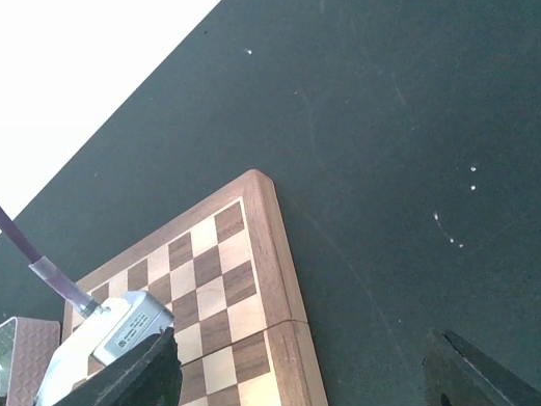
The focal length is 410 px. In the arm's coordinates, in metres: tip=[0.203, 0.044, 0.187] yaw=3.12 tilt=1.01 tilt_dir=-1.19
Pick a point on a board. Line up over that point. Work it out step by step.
Board: at (218, 265)
Where the gripper would land: (468, 384)
Offset right in the image ≈ -0.180 m
Offset up in the image ≈ 0.096 m
Image right, in the arm's axes = (cos(yaw), sin(yaw)) = (cos(3.12), sin(3.12)) = (-1.000, 0.022)
Image up, in the arm's axes = (-sin(yaw), cos(yaw)) = (-0.022, -1.000)
Move = offset right × image right + offset up × image up = -0.180 × (-1.000, 0.022) + 0.096 × (-0.022, -1.000) = (0.178, -0.100) m
New position = tip + move = (0.203, 0.044) + (0.178, -0.100) = (0.381, -0.056) m
Distance to move = √(0.178² + (-0.100)²) = 0.204 m
Lined up before moving (within 0.02 m)? 0.204 ≥ 0.02, so no
